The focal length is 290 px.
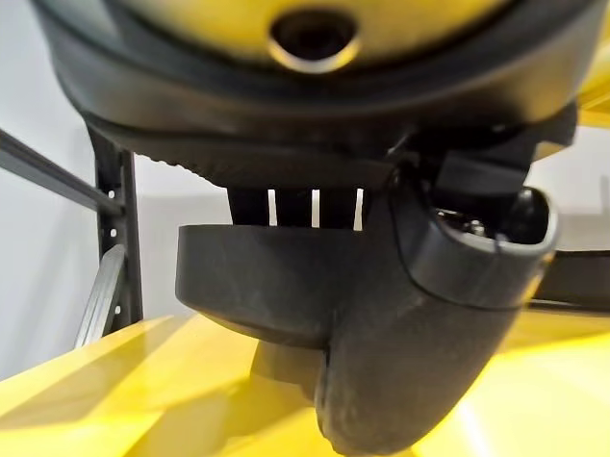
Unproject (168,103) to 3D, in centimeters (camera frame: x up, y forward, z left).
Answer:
(2.3, 5.5, 2.5)

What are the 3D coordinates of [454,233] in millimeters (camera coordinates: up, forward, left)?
(-1, 57, -30)

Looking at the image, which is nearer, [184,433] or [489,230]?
[489,230]

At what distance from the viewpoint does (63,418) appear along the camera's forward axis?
0.451ft

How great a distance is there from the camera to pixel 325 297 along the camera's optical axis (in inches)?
3.34

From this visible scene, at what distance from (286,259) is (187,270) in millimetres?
40

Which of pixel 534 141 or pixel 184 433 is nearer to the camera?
pixel 534 141

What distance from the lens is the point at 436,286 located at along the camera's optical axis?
0.198ft

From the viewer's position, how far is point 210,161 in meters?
0.069

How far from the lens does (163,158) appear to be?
0.224 feet

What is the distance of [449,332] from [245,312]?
61 mm

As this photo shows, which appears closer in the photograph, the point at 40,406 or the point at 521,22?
the point at 521,22

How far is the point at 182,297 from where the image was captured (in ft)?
0.351

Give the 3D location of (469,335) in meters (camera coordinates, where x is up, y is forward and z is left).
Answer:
(-0.024, 0.064, -0.037)

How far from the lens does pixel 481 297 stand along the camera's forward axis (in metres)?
0.059

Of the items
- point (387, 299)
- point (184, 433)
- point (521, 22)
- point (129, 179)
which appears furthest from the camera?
point (129, 179)

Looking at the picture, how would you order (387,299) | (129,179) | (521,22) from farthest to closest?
(129,179) > (387,299) > (521,22)

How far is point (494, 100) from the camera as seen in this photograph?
0.051m

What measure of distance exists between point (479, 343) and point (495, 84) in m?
0.054

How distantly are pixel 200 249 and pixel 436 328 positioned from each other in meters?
0.080

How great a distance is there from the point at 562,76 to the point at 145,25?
6.8cm

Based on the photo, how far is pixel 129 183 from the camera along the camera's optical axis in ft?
1.869

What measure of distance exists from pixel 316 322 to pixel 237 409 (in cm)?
8.7
